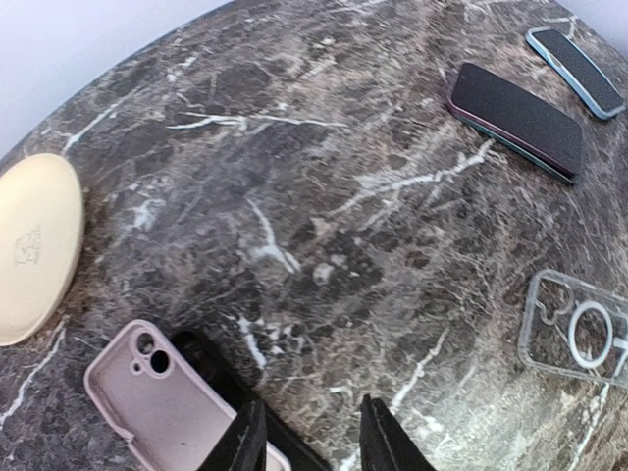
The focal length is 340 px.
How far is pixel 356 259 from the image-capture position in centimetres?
24.1

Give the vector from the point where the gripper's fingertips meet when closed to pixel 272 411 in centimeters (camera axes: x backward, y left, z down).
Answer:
(-11.4, 2.5, 6.5)

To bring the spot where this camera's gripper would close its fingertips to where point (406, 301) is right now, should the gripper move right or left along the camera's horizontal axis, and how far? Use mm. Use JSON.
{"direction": "right", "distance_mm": 68}

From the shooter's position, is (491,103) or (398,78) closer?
(491,103)

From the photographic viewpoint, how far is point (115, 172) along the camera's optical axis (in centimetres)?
28.8

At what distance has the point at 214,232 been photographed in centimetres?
25.7

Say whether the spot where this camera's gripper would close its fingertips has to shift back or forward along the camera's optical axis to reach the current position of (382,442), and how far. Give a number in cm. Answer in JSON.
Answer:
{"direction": "back", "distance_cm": 2.6}

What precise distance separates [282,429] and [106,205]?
9.56 inches

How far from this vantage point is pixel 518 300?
219 millimetres

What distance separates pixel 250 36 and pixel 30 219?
1.044 ft

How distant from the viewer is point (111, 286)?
24.7 cm

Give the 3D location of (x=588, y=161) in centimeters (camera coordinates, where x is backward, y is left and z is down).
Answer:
(-25.7, -29.2, -7.8)

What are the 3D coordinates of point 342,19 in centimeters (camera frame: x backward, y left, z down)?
(-34.4, -4.4, -26.0)

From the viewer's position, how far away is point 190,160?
0.283 meters

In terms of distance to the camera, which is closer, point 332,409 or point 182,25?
point 332,409

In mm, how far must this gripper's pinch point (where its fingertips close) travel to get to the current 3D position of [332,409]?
130

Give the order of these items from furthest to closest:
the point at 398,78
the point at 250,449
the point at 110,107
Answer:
the point at 110,107, the point at 398,78, the point at 250,449

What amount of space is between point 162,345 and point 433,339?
187 millimetres

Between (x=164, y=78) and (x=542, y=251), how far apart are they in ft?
1.356

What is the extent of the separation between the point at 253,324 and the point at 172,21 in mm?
414

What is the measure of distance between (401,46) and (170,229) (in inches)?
11.91

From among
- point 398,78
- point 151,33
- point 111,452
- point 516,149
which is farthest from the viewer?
point 151,33

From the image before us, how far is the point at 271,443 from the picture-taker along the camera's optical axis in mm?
190

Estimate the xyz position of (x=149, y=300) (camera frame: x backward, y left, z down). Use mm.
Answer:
(-241, 122, 50)

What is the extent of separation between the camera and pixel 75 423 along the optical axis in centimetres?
20.6

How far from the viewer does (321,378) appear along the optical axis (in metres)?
0.214

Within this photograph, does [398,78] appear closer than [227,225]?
No
